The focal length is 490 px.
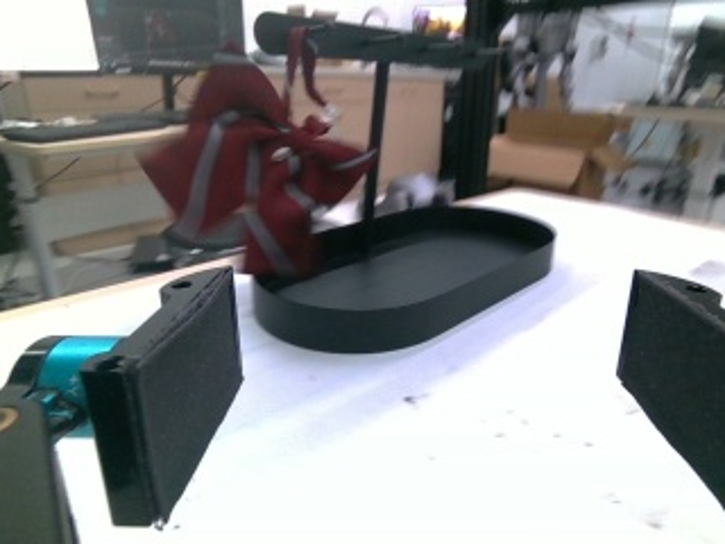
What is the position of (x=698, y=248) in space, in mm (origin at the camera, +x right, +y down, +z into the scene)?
(358, -25, 505)

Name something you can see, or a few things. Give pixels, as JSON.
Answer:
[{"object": "black oval tray", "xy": [445, 284]}]

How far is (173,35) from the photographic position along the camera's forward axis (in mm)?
1839

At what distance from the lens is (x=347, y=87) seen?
9.883 ft

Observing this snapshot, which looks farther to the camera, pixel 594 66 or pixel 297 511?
pixel 594 66

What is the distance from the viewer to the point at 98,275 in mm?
2174

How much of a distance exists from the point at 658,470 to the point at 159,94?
2.374 metres

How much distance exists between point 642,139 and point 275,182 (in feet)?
12.768

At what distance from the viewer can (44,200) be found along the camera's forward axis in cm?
164.6

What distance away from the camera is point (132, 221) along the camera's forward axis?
1.925 meters

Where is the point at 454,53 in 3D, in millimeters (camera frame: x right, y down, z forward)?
(81, -192, 427)

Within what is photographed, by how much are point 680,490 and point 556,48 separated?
4.444m

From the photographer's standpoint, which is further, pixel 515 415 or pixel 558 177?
pixel 558 177

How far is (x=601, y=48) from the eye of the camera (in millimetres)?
3717

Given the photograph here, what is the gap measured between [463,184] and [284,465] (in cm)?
149.5

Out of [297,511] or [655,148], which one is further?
[655,148]

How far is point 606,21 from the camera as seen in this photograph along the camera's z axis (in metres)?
3.661

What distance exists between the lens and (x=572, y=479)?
0.210 meters
